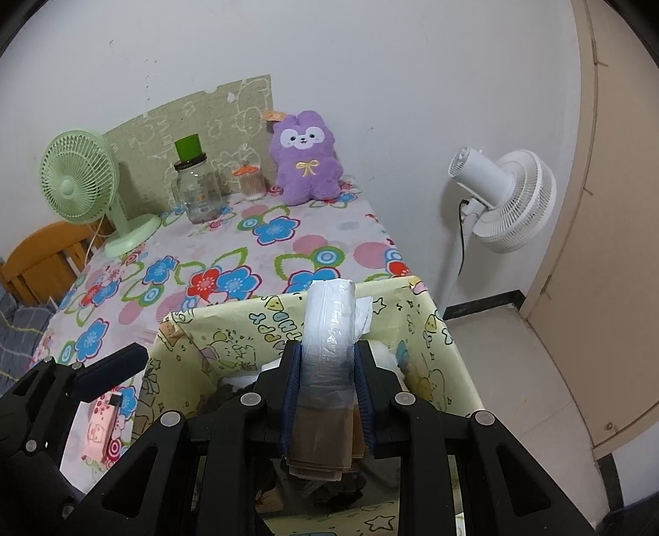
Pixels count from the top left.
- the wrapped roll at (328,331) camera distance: 11.6 cm
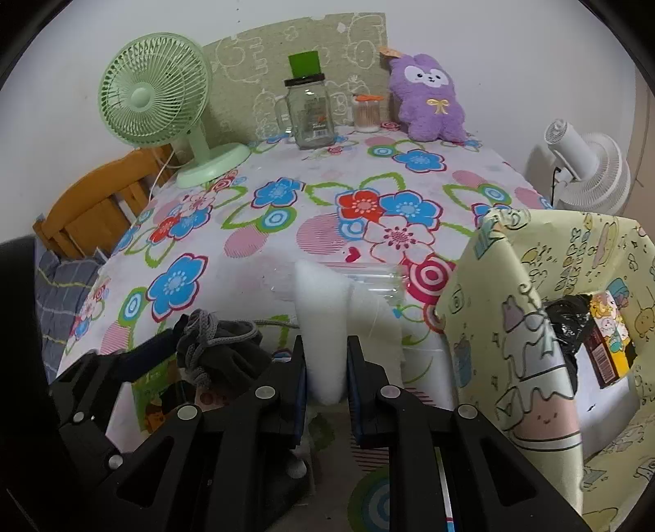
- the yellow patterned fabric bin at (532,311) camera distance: 6.2 cm
